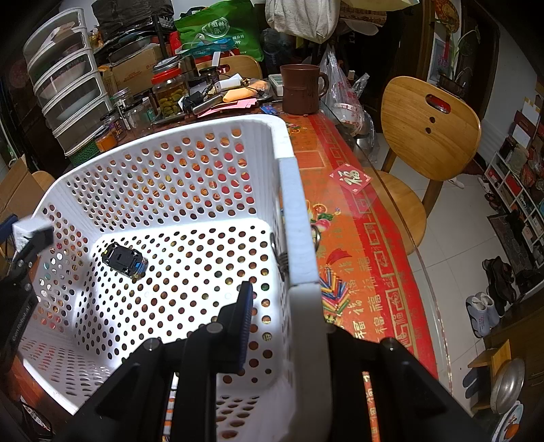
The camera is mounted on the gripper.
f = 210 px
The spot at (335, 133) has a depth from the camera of 36 centimeters.
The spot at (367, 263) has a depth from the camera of 20 centimeters.
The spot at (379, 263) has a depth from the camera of 20 centimeters.
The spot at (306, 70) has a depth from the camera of 33 centimeters.
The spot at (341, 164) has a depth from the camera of 30 centimeters.
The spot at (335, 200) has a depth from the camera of 26 centimeters.
